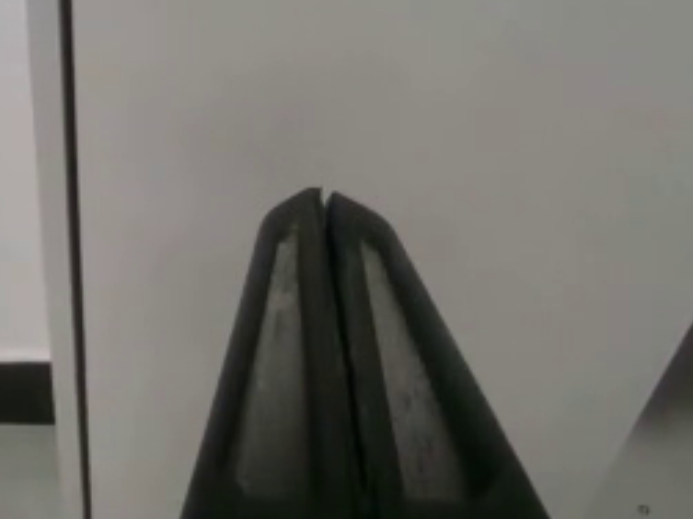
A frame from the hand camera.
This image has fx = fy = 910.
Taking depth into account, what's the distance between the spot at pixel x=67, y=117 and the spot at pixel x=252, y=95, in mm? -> roughly 54 mm
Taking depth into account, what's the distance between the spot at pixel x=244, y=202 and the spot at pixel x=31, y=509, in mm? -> roughly 510 mm
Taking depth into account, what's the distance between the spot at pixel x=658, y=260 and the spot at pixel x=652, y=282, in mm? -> roughly 11 mm
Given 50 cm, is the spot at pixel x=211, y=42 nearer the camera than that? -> yes
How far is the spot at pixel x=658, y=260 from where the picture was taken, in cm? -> It's roughly 34.8 cm from the lens.
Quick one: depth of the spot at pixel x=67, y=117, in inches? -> 10.1 in, roughly.
